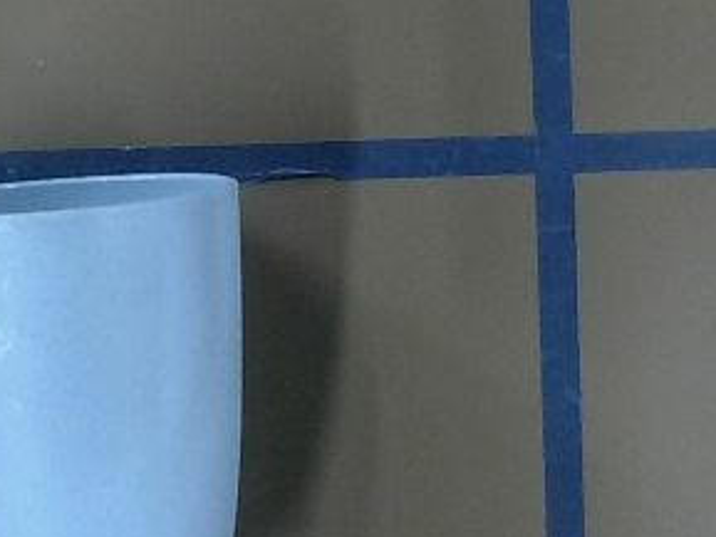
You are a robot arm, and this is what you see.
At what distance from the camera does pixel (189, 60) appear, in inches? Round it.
approximately 10 inches
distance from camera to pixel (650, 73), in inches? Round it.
approximately 10 inches
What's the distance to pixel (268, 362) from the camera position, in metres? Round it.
approximately 0.26 metres
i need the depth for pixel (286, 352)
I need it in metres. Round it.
approximately 0.26 metres
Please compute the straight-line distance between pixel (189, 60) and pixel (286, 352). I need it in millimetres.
approximately 69 millimetres
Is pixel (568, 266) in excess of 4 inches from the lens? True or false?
true
